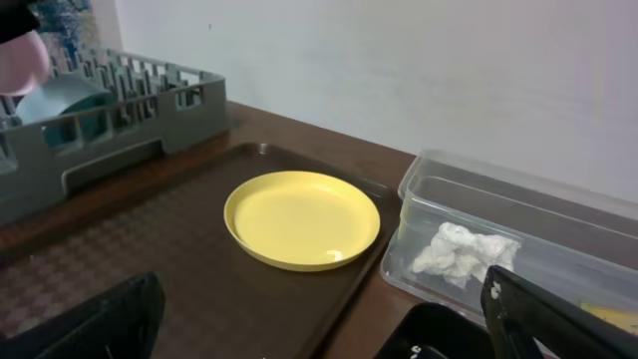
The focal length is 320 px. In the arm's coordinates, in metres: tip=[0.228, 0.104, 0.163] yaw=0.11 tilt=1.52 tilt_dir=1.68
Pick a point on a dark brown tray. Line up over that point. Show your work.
Dark brown tray: pixel (150, 260)
Going straight down, the gripper lands: below the image
Gap right in the image ≈ -0.157 m
Gap up in the image ≈ 0.179 m
Image right, in the arm's axes = (cos(yaw), sin(yaw)) = (cos(0.11), sin(0.11)) = (0.994, 0.110)
Image up, in the arm's axes = (-sin(yaw), cos(yaw)) = (-0.110, 0.994)
Move = gap right × image right + gap up × image up = -0.157 × (0.994, 0.110) + 0.179 × (-0.110, 0.994) = (-0.176, 0.161) m
New position = tip + move = (0.228, 0.104) + (-0.176, 0.161) = (0.052, 0.265) m
Distance to move = √((-0.176)² + 0.161²) = 0.239 m
Lined up to begin with (within 0.02 m)? 0.239 ≥ 0.02, so no
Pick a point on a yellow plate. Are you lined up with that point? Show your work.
Yellow plate: pixel (302, 216)
Going straight down, the gripper lands: below the image
Gap right in the image ≈ -0.007 m
Gap up in the image ≈ 0.269 m
Image right, in the arm's axes = (cos(yaw), sin(yaw)) = (cos(0.11), sin(0.11)) = (0.994, 0.110)
Image up, in the arm's axes = (-sin(yaw), cos(yaw)) = (-0.110, 0.994)
Move = gap right × image right + gap up × image up = -0.007 × (0.994, 0.110) + 0.269 × (-0.110, 0.994) = (-0.037, 0.267) m
New position = tip + move = (0.228, 0.104) + (-0.037, 0.267) = (0.191, 0.371) m
Distance to move = √((-0.037)² + 0.267²) = 0.270 m
Lined up (within 0.02 m)? 0.270 ≥ 0.02, so no
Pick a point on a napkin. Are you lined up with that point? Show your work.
Napkin: pixel (461, 248)
Going straight down, the gripper lands: below the image
Gap right in the image ≈ 0.134 m
Gap up in the image ≈ 0.155 m
Image right, in the arm's axes = (cos(yaw), sin(yaw)) = (cos(0.11), sin(0.11)) = (0.994, 0.110)
Image up, in the arm's axes = (-sin(yaw), cos(yaw)) = (-0.110, 0.994)
Move = gap right × image right + gap up × image up = 0.134 × (0.994, 0.110) + 0.155 × (-0.110, 0.994) = (0.116, 0.169) m
New position = tip + move = (0.228, 0.104) + (0.116, 0.169) = (0.344, 0.273) m
Distance to move = √(0.116² + 0.169²) = 0.205 m
Lined up (within 0.02 m)? 0.205 ≥ 0.02, so no
